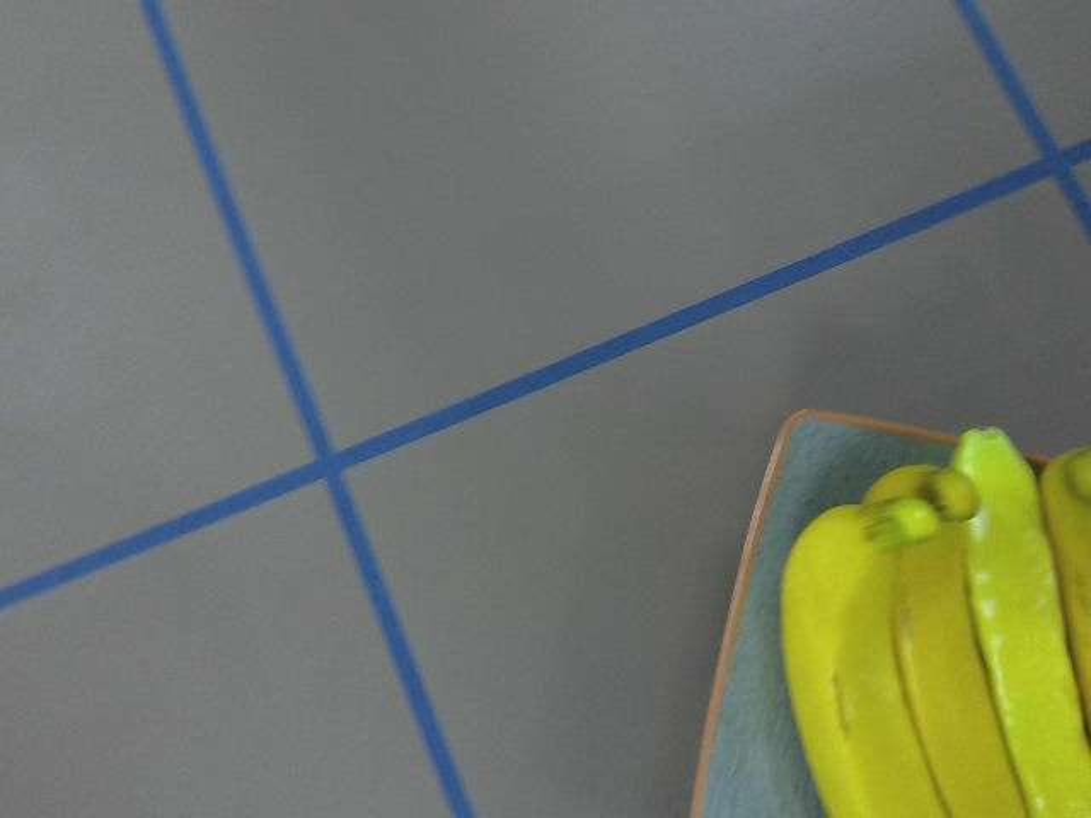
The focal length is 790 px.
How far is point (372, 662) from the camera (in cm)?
40.7
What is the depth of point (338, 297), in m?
0.417
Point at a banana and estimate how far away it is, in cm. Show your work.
Location: (1010, 561)
Opposite edges: (979, 633), (1061, 617)
Apparent size = sqrt((1061 - 979)**2 + (633 - 617)**2) = 84 px
Physical size ~ 2.9 cm
Distance = focal length * physical size / apparent size = 790 * 2.9 / 84 = 27.3 cm
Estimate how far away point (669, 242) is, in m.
0.406
